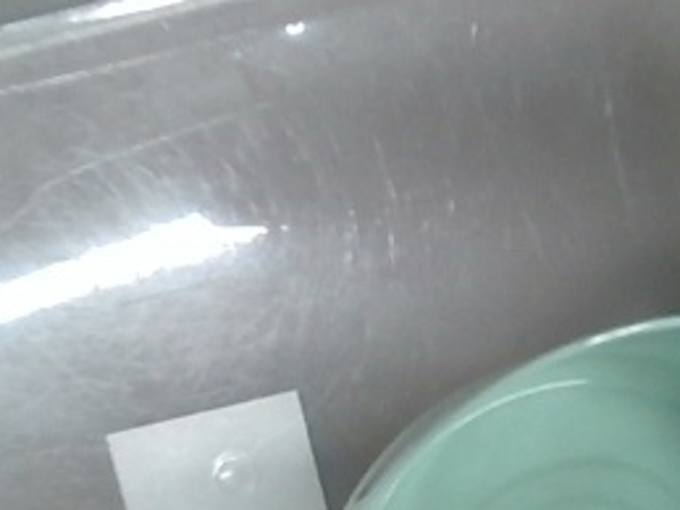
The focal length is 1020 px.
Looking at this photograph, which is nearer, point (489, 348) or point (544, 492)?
point (544, 492)

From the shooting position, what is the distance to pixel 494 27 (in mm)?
224

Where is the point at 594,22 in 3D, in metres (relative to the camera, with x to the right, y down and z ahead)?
(0.055, -0.050, 0.224)

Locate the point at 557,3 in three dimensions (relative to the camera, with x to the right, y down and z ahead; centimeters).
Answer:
(4.7, -5.4, 22.4)

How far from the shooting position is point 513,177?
22.6 cm

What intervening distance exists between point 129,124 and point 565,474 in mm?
119

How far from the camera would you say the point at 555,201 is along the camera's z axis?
226 millimetres

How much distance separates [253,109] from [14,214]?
0.190ft

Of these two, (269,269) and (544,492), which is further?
(269,269)

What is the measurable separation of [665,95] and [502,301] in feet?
0.188

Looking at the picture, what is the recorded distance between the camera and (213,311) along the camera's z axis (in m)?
0.229

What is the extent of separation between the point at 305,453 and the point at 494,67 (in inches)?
3.76

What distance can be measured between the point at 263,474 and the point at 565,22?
0.120m

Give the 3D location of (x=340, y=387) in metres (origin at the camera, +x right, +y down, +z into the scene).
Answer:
(0.000, 0.030, 0.229)

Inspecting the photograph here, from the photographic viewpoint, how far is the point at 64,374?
0.756 ft

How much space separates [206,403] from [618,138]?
0.109 meters

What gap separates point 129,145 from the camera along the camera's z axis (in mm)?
227

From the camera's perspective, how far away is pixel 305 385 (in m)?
0.229

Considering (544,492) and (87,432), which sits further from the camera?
(87,432)

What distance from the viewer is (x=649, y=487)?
193 millimetres

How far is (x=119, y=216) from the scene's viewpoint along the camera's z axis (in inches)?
8.98
